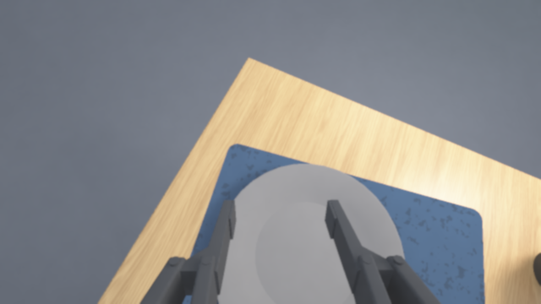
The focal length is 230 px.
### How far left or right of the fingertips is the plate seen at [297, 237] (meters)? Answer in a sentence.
The lateral shift required before the jaws line up with the plate seen at [297, 237] is 0.032 m right.

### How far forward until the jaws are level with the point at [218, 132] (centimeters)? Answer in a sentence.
The axial distance from the jaws to the point at [218, 132] is 23.2 cm.

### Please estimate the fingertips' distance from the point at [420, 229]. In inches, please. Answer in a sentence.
The separation between the fingertips and the point at [420, 229] measures 11.7 in.

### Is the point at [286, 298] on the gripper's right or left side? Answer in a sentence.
Aligning the TCP with the point at [286, 298] requires a shift to the right.

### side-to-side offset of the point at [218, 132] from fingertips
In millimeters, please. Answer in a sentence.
The lateral move that lines the hand up with the point at [218, 132] is 88 mm left.

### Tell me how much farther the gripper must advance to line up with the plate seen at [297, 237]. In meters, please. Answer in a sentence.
Along the tool axis, the plate seen at [297, 237] sits beyond the tool tip by 0.118 m.

